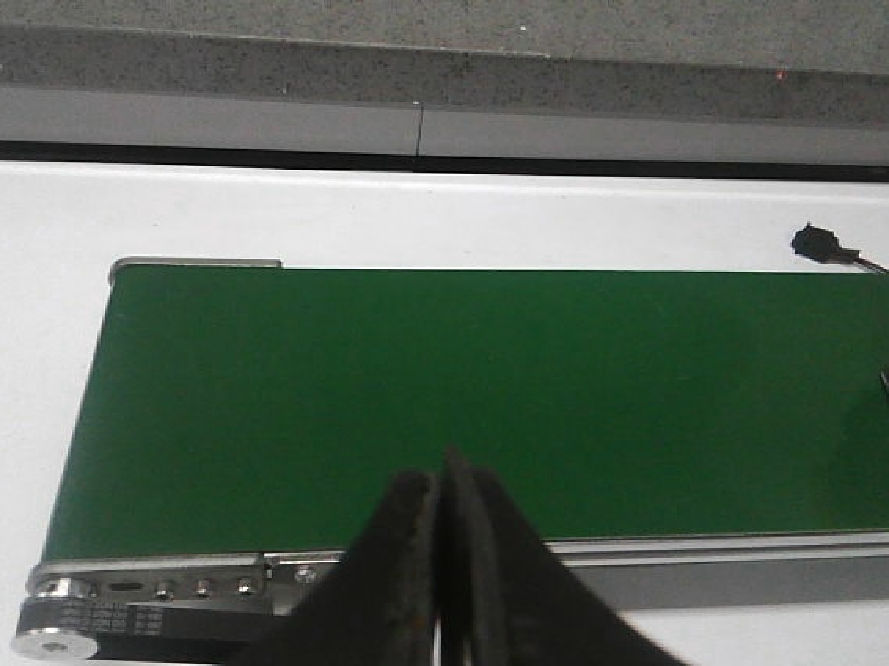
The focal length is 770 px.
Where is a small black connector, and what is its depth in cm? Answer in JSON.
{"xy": [825, 244], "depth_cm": 53.5}
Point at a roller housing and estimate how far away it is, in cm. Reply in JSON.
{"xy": [139, 614], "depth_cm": 27.4}
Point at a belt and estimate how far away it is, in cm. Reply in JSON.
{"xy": [484, 391], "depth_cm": 34.6}
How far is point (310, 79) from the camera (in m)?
0.488
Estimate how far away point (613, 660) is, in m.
0.064
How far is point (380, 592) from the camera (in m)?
0.077
